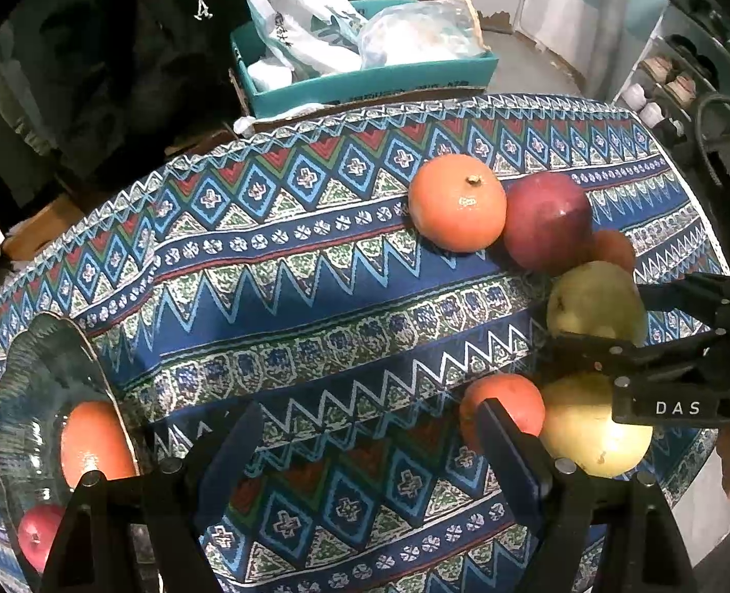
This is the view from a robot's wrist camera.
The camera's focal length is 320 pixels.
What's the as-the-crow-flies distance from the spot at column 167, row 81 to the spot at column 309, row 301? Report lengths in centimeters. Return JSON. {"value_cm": 46.2}
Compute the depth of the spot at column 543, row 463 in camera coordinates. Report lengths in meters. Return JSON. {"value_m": 0.069}
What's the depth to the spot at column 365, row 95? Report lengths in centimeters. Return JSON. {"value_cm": 33.3}
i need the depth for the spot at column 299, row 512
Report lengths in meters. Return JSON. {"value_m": 0.131}
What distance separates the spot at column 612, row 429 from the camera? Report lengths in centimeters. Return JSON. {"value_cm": 11.1}
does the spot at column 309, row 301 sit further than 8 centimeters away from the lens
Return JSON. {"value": true}
